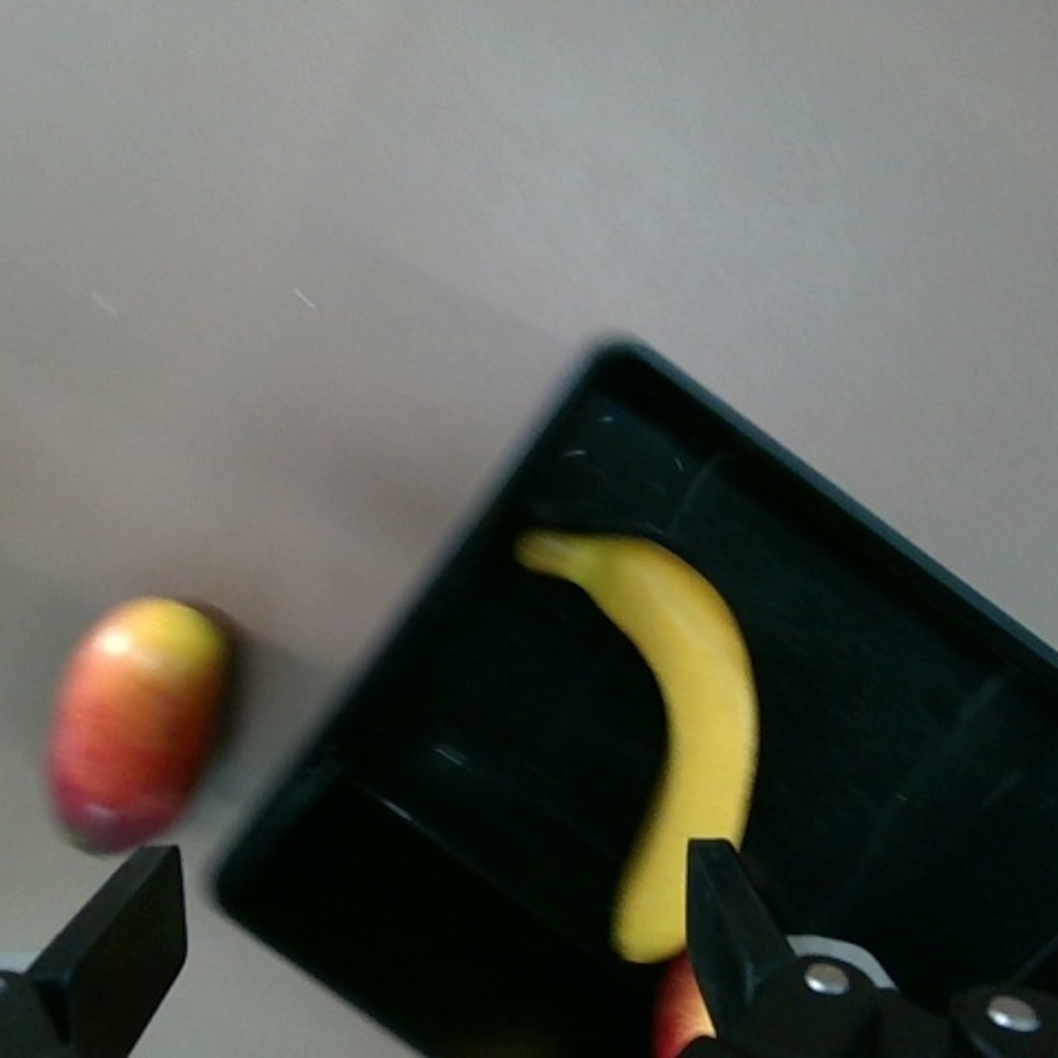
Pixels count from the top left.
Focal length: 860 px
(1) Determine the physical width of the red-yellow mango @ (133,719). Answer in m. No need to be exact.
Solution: The physical width of the red-yellow mango @ (133,719) comes out to 0.07 m.
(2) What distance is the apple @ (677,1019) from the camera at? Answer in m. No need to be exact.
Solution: Along the camera's viewing axis, the apple @ (677,1019) is 0.35 m out.
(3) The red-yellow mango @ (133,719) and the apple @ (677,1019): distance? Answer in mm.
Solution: The distance from the red-yellow mango @ (133,719) to the apple @ (677,1019) is 254 mm.
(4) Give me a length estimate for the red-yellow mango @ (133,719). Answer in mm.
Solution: The physical length of the red-yellow mango @ (133,719) comes to roughly 112 mm.
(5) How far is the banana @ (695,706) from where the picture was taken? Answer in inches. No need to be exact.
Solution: From the lens, the banana @ (695,706) is about 13 in away.
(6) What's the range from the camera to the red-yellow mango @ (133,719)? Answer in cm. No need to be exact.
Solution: The range from the camera to the red-yellow mango @ (133,719) is 35 cm.
